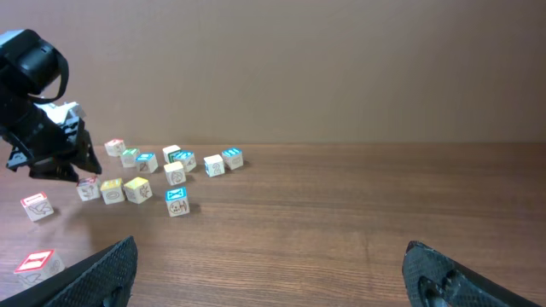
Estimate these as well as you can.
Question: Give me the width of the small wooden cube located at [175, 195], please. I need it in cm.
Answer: Approx. 2.9 centimeters

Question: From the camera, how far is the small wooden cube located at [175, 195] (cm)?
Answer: Approx. 41.7 centimeters

